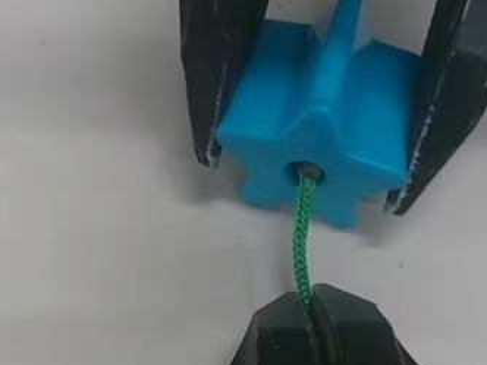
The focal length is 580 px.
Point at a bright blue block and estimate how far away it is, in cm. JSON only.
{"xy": [323, 110], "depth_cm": 8.7}
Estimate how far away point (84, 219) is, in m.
0.11
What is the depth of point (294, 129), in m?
0.09
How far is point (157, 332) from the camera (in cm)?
9.9
